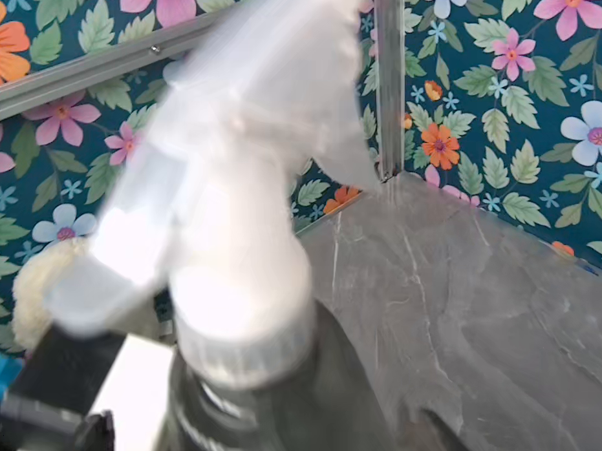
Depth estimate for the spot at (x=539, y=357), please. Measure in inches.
23.8 inches from the camera.

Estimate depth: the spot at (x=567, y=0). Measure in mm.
It's 569 millimetres away.

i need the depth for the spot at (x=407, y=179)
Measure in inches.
I'd estimate 36.3 inches.

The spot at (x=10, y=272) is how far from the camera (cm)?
It's about 56.4 centimetres away.

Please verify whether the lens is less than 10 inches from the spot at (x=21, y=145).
no

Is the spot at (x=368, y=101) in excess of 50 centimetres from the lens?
yes

